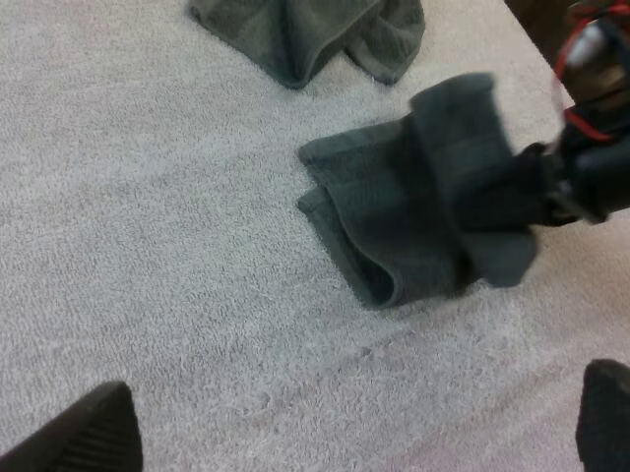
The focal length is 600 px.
distance camera to point (291, 328) (inches):
14.9
distant one of point (298, 117), point (503, 57):
point (503, 57)
less depth (point (248, 53) vs point (591, 151)):
point (591, 151)
lens-to-point (78, 204) distance (inches):
14.0
